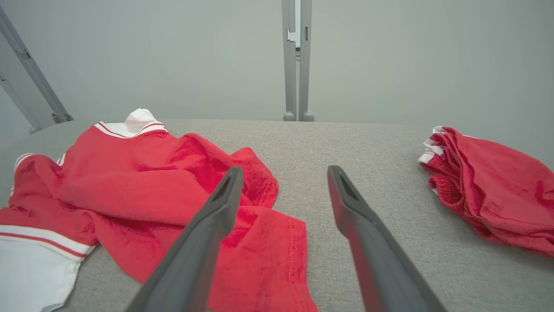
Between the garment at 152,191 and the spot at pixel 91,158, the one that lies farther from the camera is the spot at pixel 91,158.
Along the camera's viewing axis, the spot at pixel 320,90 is 71.6 centimeters out.
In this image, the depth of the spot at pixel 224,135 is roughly 41.0 centimeters.
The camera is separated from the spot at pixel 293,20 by 60.5 centimeters.
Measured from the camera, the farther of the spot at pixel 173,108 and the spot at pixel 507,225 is the spot at pixel 173,108.
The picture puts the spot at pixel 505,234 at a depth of 19.2 centimeters.
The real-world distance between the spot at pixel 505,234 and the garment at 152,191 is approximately 35.7 centimeters.
